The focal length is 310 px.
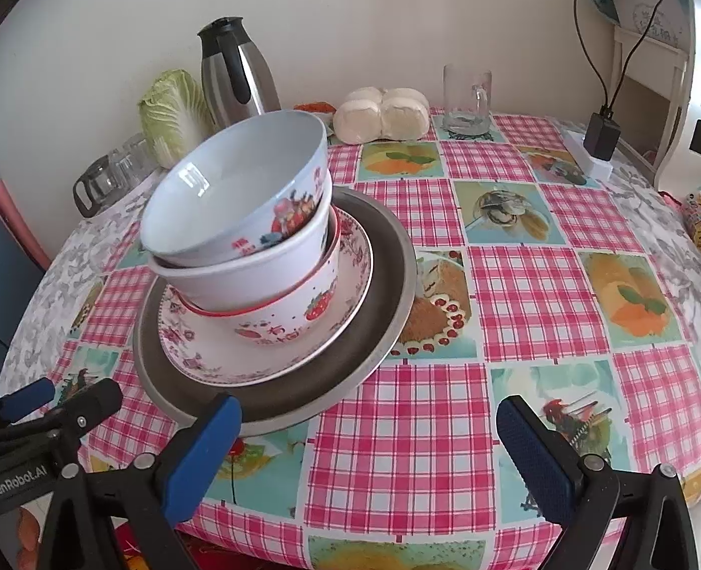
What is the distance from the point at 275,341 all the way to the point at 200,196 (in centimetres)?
10.7

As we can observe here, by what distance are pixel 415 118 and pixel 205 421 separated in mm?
465

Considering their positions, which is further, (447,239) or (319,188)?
(447,239)

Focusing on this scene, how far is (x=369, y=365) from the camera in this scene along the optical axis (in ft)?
0.527

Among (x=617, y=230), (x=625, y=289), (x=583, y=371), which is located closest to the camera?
(x=583, y=371)

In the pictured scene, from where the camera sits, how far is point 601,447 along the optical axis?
0.144 m

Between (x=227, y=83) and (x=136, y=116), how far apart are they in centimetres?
43.3

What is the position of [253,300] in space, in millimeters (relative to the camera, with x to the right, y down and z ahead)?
(-49, 7, 150)

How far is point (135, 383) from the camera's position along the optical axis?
0.802ft

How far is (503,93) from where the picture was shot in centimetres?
51.5

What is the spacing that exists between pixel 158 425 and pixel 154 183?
1.820ft

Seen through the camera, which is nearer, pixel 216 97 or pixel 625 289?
pixel 625 289

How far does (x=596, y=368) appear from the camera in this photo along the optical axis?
184 mm

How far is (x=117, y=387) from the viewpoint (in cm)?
12.6

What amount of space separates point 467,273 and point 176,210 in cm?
23.9

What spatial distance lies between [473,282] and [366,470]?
180 millimetres

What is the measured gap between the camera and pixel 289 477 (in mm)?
176

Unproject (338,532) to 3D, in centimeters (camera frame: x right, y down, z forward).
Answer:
(-1.0, 15.5, 14.8)

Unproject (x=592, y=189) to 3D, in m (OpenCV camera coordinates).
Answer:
(0.341, -0.145, 0.323)

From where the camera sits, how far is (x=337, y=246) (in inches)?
7.26

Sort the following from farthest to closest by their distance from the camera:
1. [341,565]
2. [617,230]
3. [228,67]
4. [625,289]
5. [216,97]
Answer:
[216,97], [228,67], [617,230], [625,289], [341,565]

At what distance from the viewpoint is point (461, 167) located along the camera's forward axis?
37.6cm

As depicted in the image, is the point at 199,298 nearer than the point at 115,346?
Yes
